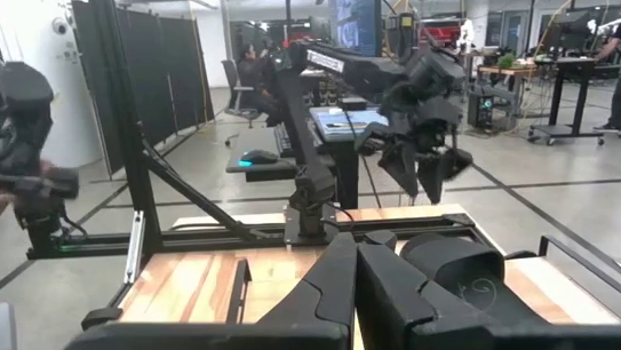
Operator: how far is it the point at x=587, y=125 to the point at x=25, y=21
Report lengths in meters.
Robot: Roughly 6.278 meters in a straight line.
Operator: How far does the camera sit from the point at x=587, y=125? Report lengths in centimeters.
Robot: Somewhere near 458.9 centimeters.
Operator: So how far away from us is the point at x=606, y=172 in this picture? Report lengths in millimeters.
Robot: It's 3472 millimeters away.
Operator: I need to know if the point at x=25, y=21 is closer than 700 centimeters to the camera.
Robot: yes
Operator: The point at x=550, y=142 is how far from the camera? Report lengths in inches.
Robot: The depth is 175.6 inches.
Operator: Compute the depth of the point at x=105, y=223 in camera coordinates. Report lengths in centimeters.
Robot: About 296.2 centimeters from the camera.
